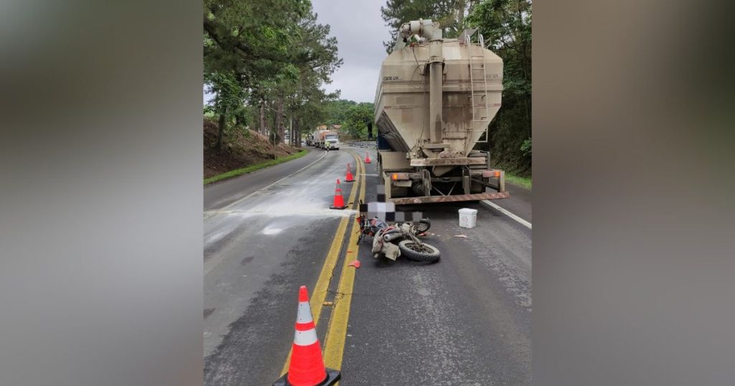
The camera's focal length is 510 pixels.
<question>Give an estimate of the overall length of the orange traffic cone seen at (306, 352).</question>
<answer>0.76 m</answer>
<question>Tell me how far into the scene the orange traffic cone seen at (306, 352) sits, measured from the camera.</question>
<answer>3.89 m</answer>
